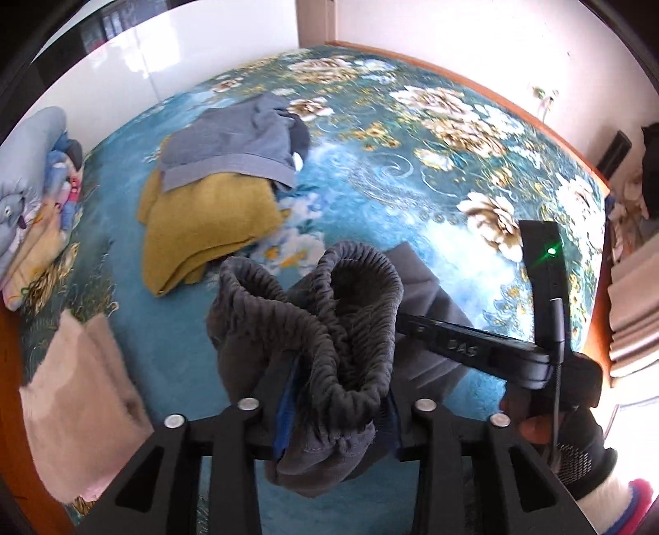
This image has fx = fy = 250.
For the log: distance between the blue-grey garment @ 234,144 and the bed @ 473,277 (m)? No need to be exact. Leave out the unit.
=> 0.47
how about the spot at 133,375, is it farther than 0.2 metres from the camera
(yes/no)
=> Yes
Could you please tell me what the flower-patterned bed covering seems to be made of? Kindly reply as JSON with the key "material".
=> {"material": "fabric"}
Relative to the camera, is the spot at 433,189 nearer than the mustard knitted sweater @ 205,222? (yes/no)
=> No
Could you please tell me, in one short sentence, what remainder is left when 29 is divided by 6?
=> The remainder is 5.
Does the bed @ 473,277 sit beyond the 0.1 metres mark from the camera? (yes/no)
=> Yes
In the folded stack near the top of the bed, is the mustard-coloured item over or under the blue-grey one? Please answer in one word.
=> Under
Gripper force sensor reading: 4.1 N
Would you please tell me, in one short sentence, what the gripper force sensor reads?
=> The gripper force sensor reads 4.1 N.
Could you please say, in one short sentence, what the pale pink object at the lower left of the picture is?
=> It is a folded piece of cloth or clothing.
